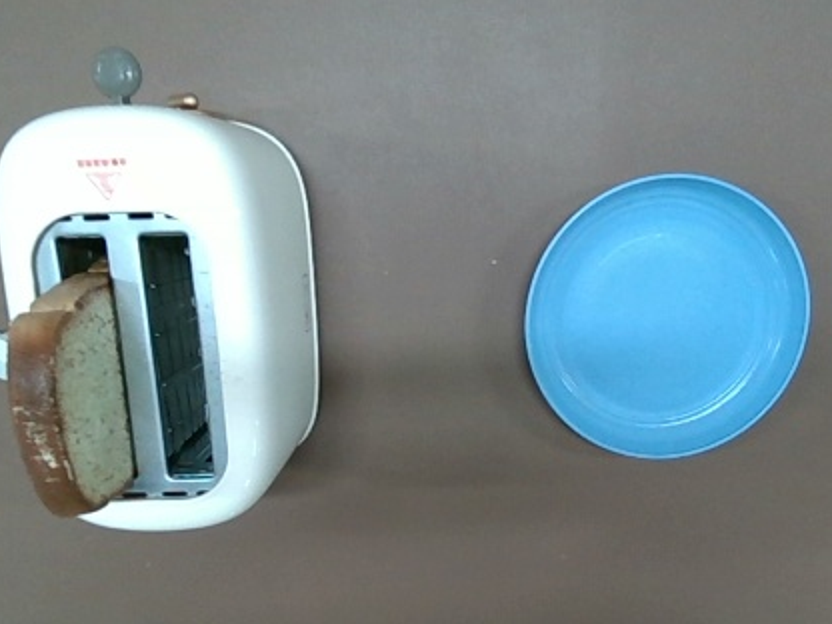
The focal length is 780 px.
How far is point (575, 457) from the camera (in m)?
0.585
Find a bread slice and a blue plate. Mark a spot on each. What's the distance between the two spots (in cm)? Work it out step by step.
Bread slice: pixel (67, 391), depth ~ 34.3 cm
Blue plate: pixel (667, 299), depth ~ 55.1 cm
Difference across the image ~ 33.0 cm
Depth difference = 55.1 - 34.3 = 20.8 cm
Straight-line distance = sqrt(difference across the image**2 + depth difference**2) = sqrt(33.0**2 + 20.8**2) = 39.0 cm
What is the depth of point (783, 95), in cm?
52.1
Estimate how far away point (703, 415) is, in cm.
56.9
